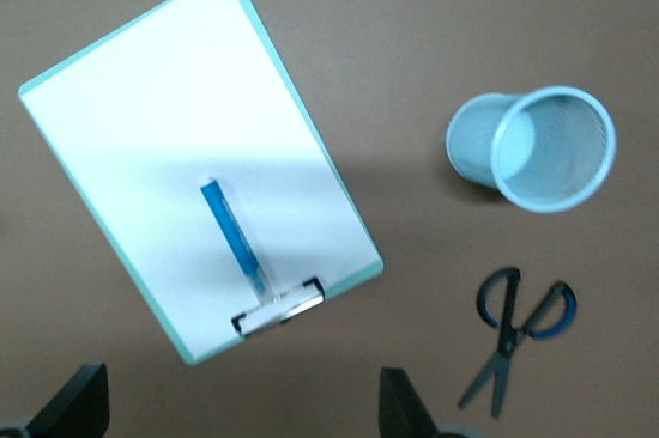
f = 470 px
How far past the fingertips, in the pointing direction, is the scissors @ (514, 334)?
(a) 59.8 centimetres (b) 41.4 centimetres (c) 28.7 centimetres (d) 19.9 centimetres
(c)
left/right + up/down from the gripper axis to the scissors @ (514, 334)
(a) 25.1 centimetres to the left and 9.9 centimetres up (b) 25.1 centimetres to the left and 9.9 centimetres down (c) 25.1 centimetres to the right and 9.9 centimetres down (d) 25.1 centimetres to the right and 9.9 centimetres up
(c)
